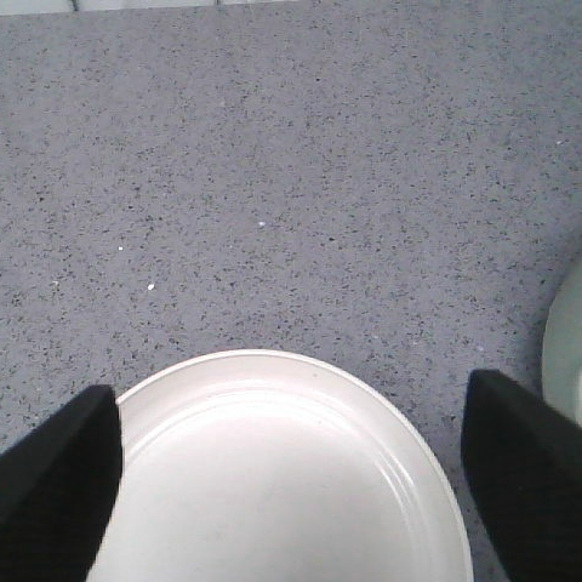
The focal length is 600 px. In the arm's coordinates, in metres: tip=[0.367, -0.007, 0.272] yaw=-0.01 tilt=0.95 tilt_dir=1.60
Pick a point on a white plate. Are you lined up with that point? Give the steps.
White plate: at (274, 472)
Spot straight below the gripper: (296, 555)
Gap right in the image ≈ -0.011 m
Gap up in the image ≈ 0.038 m
Image right, in the arm's axes = (cos(yaw), sin(yaw)) = (cos(-0.01), sin(-0.01)) = (1.000, -0.010)
Image up, in the arm's axes = (-sin(yaw), cos(yaw)) = (0.010, 1.000)
Move = gap right · image right + gap up · image up = -0.011 · (1.000, -0.010) + 0.038 · (0.010, 1.000) = (-0.011, 0.038) m
Goal = tip + move = (0.367, -0.007) + (-0.011, 0.038) = (0.356, 0.031) m
Distance to move = √((-0.011)² + 0.038²) = 0.040 m
Lined up (within 0.02 m)? 0.040 ≥ 0.02, so no
